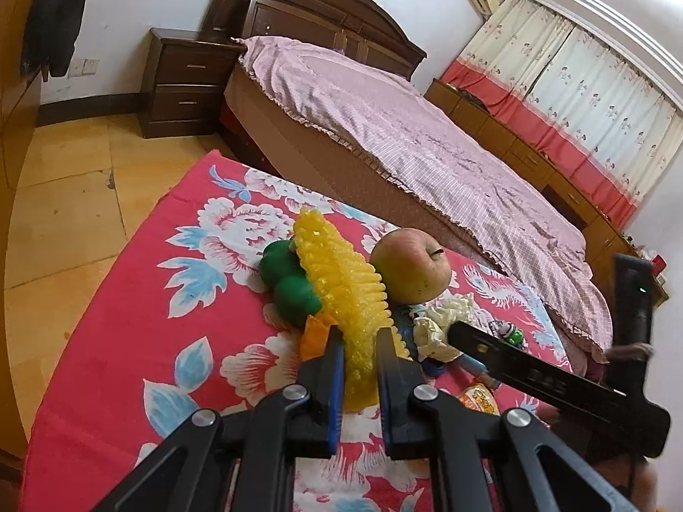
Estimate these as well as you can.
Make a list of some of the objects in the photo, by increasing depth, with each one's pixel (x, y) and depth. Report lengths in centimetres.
1. green plastic object: [296, 299]; 20.0 cm
2. orange object: [477, 397]; 21.2 cm
3. green plastic object: [278, 261]; 21.2 cm
4. red apple: [414, 268]; 24.2 cm
5. pink bed: [350, 115]; 96.3 cm
6. dark wooden nightstand: [187, 74]; 100.2 cm

